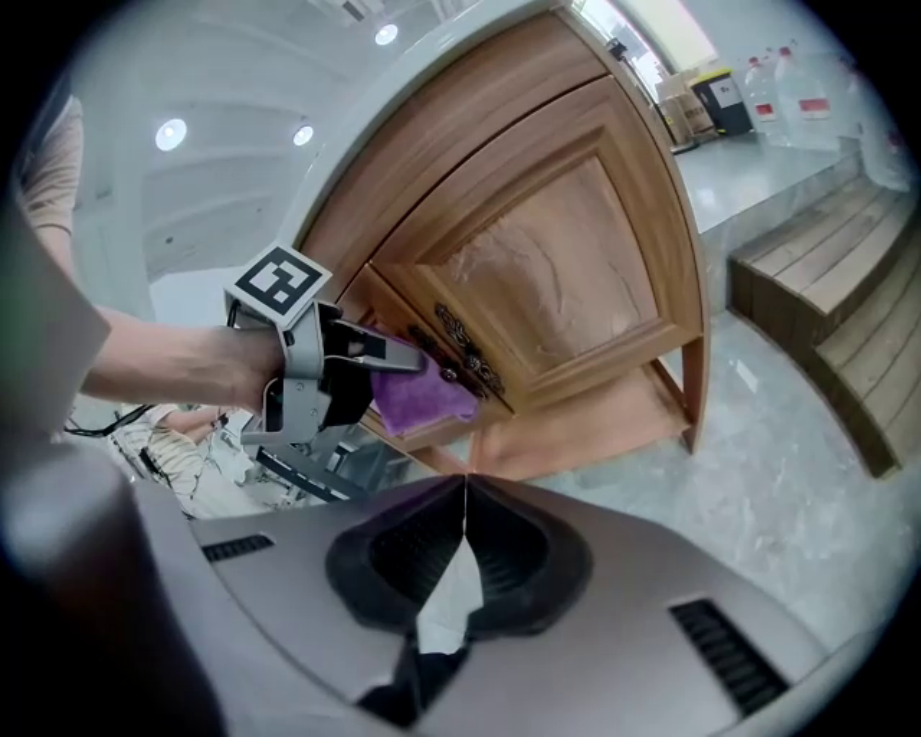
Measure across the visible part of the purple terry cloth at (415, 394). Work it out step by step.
True size ≈ 9.7 cm
Endpoints: (376, 402), (461, 386)
Apparent size = √((461 − 376)² + (402 − 386)²) = 86 px
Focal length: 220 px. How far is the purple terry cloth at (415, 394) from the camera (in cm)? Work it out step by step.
Depth = focal length × true size / apparent size = 220 × 9.7 / 86 = 24.8 cm
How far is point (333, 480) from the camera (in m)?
0.778
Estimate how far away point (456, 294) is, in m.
0.220
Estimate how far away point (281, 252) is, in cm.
13.6
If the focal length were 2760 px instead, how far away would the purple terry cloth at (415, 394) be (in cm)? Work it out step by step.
Depth = focal length × true size / apparent size = 2760 × 9.7 / 86 = 311.3 cm
